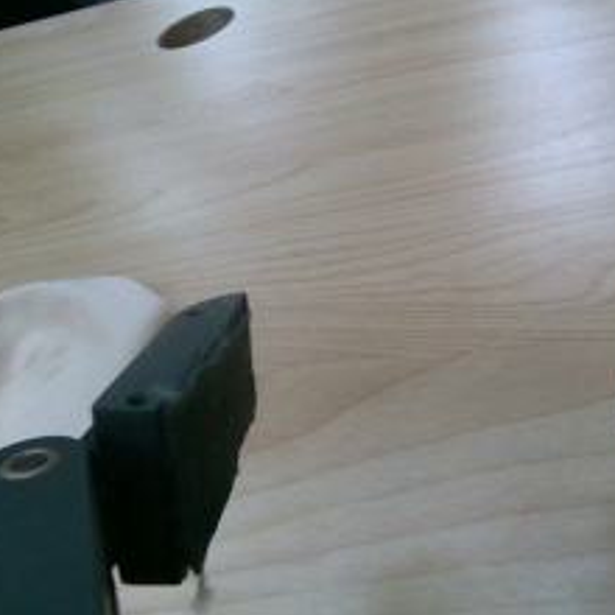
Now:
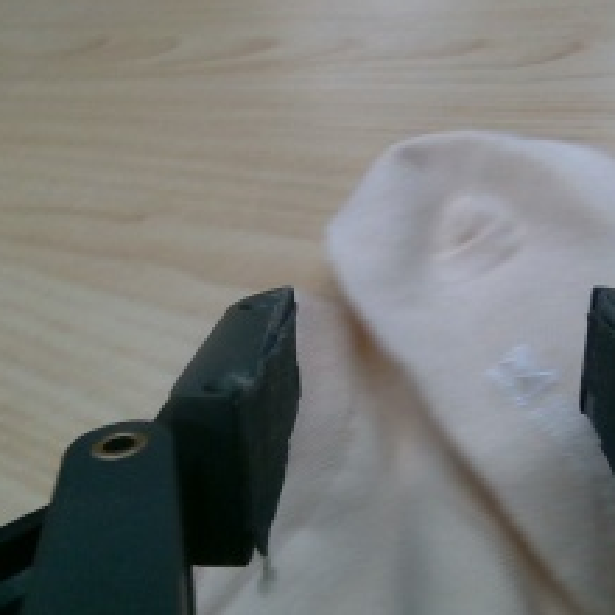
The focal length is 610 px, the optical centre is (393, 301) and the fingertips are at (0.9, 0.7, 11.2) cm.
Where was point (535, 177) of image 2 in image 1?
[79, 309]
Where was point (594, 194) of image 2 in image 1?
[118, 312]
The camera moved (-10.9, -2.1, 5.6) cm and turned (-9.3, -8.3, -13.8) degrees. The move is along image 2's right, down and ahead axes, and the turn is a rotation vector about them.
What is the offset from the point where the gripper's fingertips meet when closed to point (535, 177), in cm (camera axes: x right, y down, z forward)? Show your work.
Same point in image 1: (79, 309)
Lens distortion: small
With the camera's turn undone = (79, 309) rotated by (9.3, 8.3, 13.8) degrees = (196, 150)
Disparity in x = 196 - 535 = -339 px
Pixels from centre = 196 - 393 = -197 px
Depth = (focal length · move right - pixels from centre · move ahead) / disparity = (610 · (-10.9) - (-197) · 5.6) / (-339) = (-6649 - (-1103.2)) / (-339) = -5545.8 / (-339) = 16.4 cm
Right of the camera = (x - centre x) · depth / focal length = (535 - 393) · 16.4 / 610 = 3.8 cm
Down from the camera = (y - centre y) · depth / focal length = (177 - 301) · 16.4 / 610 = -3.3 cm
From the fingertips = (right, down, depth) - fingertips = (3.8, -3.3, 16.4) - (0.9, 0.7, 11.2) = (2.9, -4.0, 5.2) cm
Would closing now pinch that exact spot? no
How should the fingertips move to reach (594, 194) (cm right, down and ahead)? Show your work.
Same point in image 1: (118, 312)
Lens distortion: small
With the camera's turn undone = (118, 312) rotated by (9.3, 8.3, 13.8) degrees = (231, 161)
Disparity in x = 231 - 594 = -363 px
Pixels from centre = 231 - 393 = -162 px
Depth = (focal length · move right - pixels from centre · move ahead) / disparity = (610 · (-10.9) - (-162) · 5.6) / (-363) = (-6649 - (-907.2)) / (-363) = -5741.8 / (-363) = 15.8 cm
Right of the camera = (x - centre x) · depth / focal length = (594 - 393) · 15.8 / 610 = 5.2 cm
Down from the camera = (y - centre y) · depth / focal length = (194 - 301) · 15.8 / 610 = -2.8 cm
From the fingertips = (right, down, depth) - fingertips = (5.2, -2.8, 15.8) - (0.9, 0.7, 11.2) = (4.3, -3.5, 4.6) cm
Would closing now pinch that exact spot? no
